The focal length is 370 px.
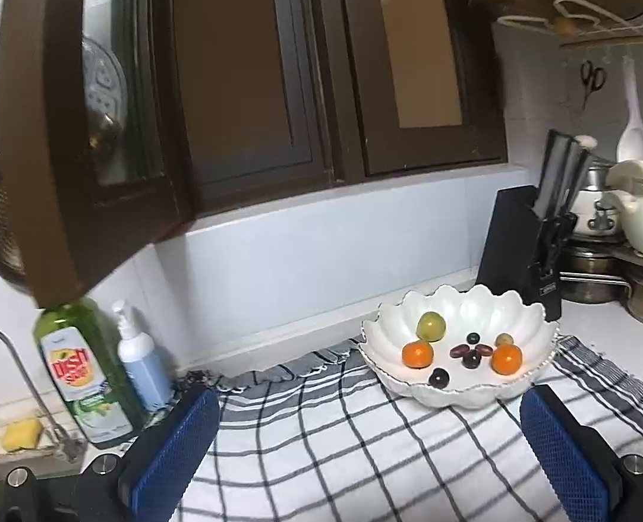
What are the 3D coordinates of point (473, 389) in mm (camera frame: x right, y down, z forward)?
(160, 137, 348)

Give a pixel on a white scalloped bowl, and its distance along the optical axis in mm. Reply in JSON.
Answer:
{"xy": [460, 348], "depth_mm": 504}

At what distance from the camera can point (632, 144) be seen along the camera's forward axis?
1.502 ft

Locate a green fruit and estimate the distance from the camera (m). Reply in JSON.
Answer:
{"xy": [431, 325], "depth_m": 0.548}

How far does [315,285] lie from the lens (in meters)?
0.60

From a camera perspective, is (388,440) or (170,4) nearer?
(388,440)

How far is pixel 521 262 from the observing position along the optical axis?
1.708ft

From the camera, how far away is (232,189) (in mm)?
658

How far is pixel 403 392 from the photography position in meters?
0.42

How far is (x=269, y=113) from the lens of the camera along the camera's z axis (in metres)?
0.66

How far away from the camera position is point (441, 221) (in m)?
0.65

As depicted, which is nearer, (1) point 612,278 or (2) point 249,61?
(1) point 612,278

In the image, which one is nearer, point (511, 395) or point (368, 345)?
point (511, 395)

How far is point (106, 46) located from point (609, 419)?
0.82 metres

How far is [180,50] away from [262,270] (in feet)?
1.48

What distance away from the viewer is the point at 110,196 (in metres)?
0.30

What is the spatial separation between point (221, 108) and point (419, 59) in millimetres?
396

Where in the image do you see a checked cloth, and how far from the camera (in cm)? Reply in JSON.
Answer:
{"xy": [374, 502], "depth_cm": 30.9}

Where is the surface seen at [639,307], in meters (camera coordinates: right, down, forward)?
(0.558, 0.074, 0.461)

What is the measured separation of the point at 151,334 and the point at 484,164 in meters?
0.73
